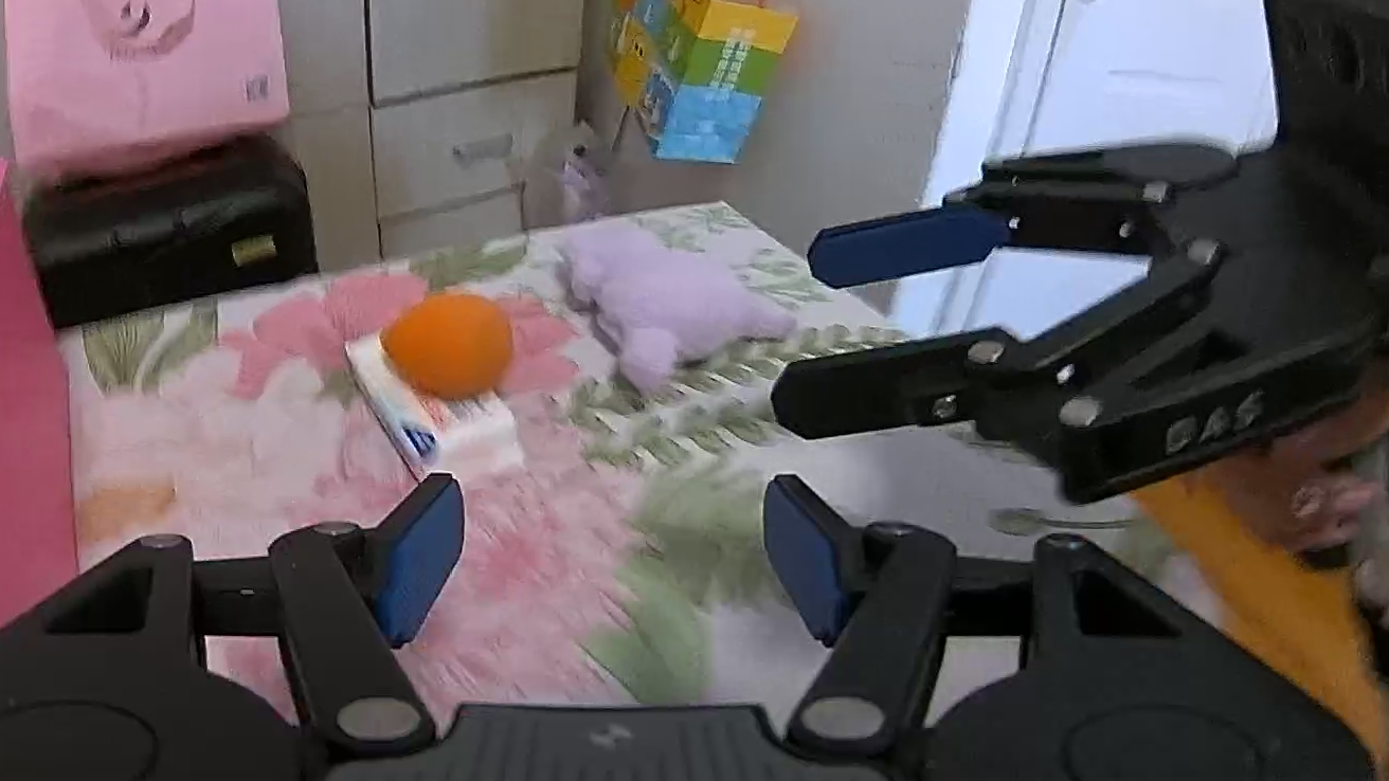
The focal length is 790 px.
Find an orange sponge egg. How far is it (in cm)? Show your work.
Position in the image: (451, 343)
Edges: (406, 381), (503, 312)
Apparent size = √((503 − 406)² + (381 − 312)²) = 119 px
Real size ≈ 4.6 cm
Distance = focal length × real size ÷ apparent size = 790 × 4.6 ÷ 119 = 30.5 cm
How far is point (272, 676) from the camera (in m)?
0.208
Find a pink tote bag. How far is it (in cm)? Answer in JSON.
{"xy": [146, 41], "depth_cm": 69.4}
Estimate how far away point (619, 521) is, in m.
0.283
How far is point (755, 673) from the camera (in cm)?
23.2
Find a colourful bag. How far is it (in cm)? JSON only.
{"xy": [692, 56], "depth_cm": 77.5}
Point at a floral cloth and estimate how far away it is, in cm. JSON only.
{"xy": [610, 577], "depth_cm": 26.2}
